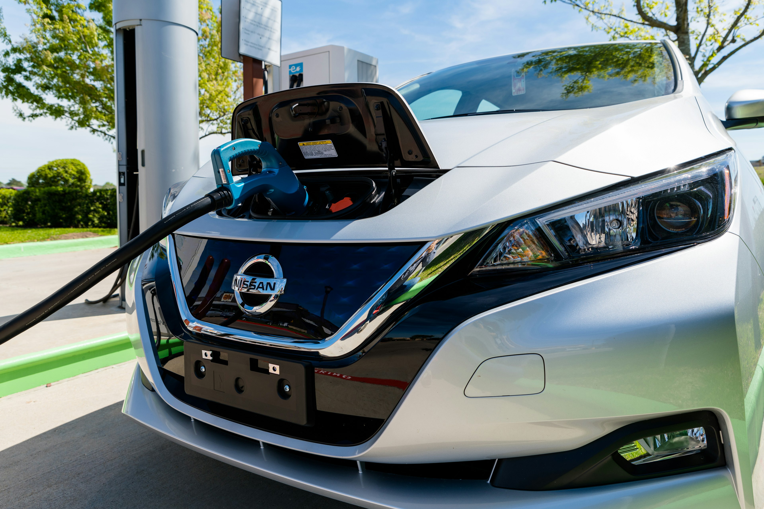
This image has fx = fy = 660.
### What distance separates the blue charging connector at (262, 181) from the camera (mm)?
1661

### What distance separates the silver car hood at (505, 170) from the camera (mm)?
1559

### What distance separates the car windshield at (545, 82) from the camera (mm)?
2423

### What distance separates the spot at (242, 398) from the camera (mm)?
1597

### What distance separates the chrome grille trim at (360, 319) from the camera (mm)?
1454

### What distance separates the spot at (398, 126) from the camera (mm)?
1685

